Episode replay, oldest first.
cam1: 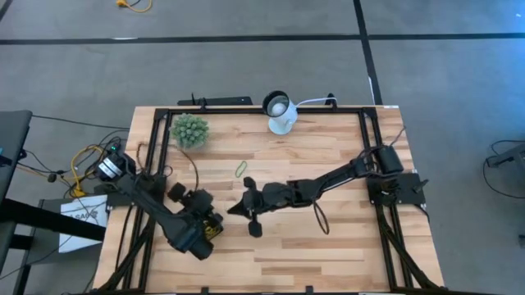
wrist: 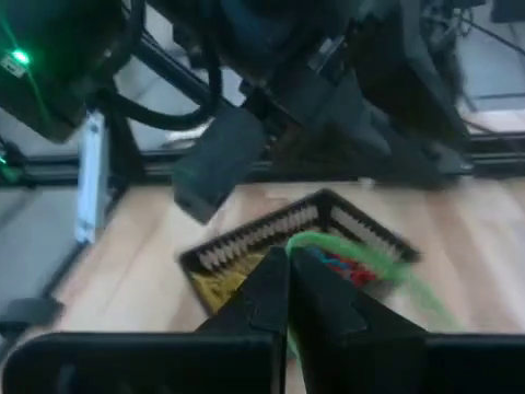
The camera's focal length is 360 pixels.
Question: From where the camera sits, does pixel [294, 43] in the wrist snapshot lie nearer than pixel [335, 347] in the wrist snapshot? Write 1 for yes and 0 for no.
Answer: 0

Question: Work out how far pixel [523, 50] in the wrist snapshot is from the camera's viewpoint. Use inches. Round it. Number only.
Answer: 120

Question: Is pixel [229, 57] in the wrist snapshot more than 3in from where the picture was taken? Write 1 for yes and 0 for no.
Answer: 1

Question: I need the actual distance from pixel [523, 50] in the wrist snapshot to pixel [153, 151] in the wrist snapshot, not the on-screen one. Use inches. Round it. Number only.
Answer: 144

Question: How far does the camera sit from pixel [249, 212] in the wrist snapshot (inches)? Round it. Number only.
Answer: 16

